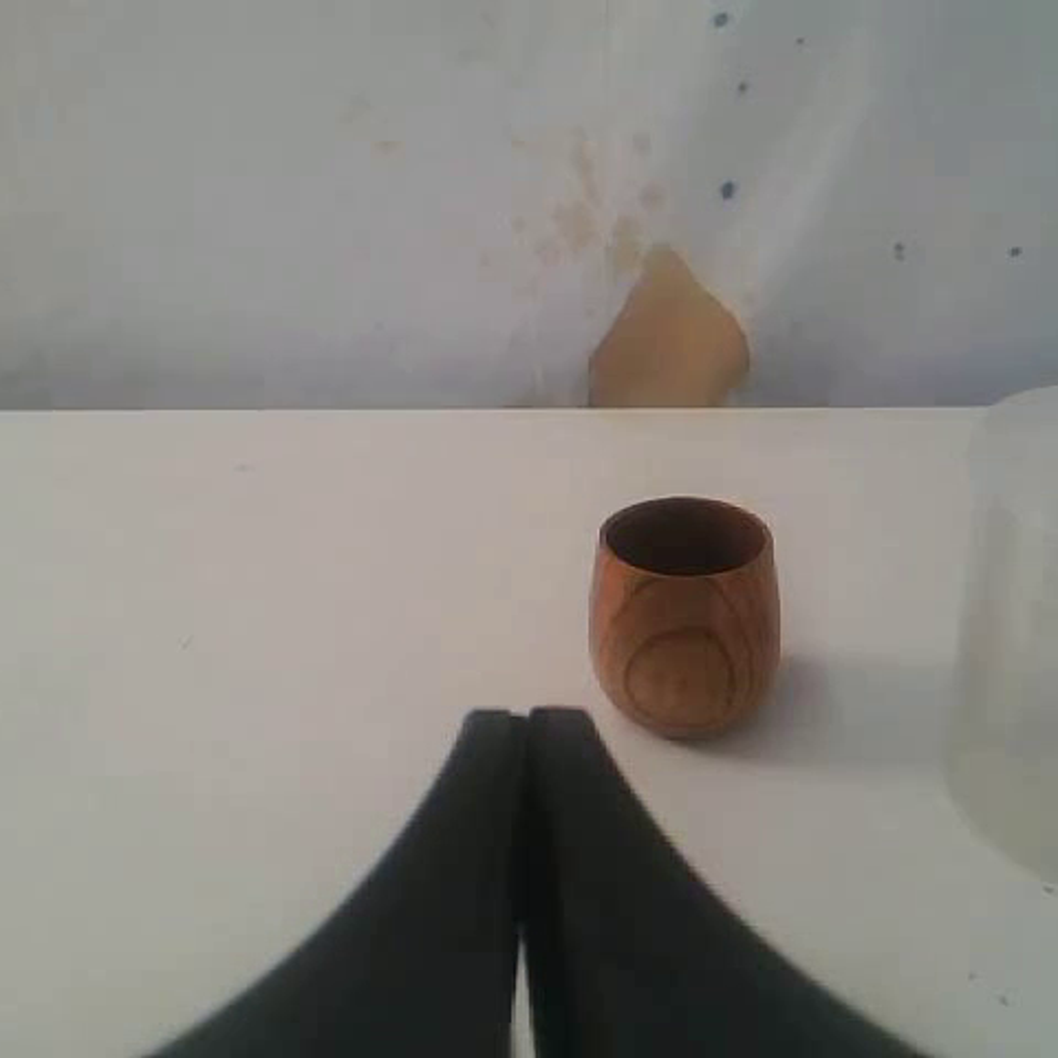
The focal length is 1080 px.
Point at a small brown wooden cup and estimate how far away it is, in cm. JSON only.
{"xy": [684, 600], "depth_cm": 39.5}
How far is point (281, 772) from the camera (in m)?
0.42
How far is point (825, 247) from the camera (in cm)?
72.4
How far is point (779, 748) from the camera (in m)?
0.42
